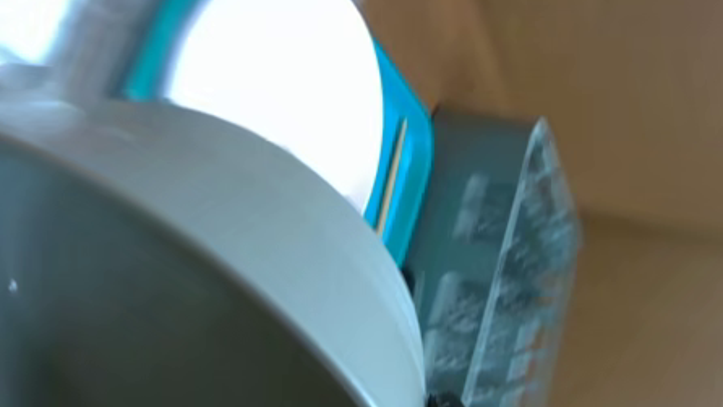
What's the as-the-crow-flies distance from the spot at x=68, y=386 to the spot at x=642, y=62 (millimetres)? Leave out the unit.
630
camera to the spot at x=68, y=386 distance pls
Report lengths in millimetres. Leave out the unit.
143
Estimate how far from the lens the spot at x=642, y=62 is. Report lengths in millimetres. Leave out the unit.
581
What distance separates the spot at x=470, y=274 from the camera (millimetres)? Leave out the unit.
467
From the camera's point of view, is the spot at x=519, y=137 more than 300 mm away? (yes/no)
Yes.
closest to cam between the spot at x=39, y=65 and the spot at x=363, y=200?
spot at x=39, y=65
Checking: how far is the spot at x=608, y=364 from my camera right now (millimetres)? Leave out the unit.
988
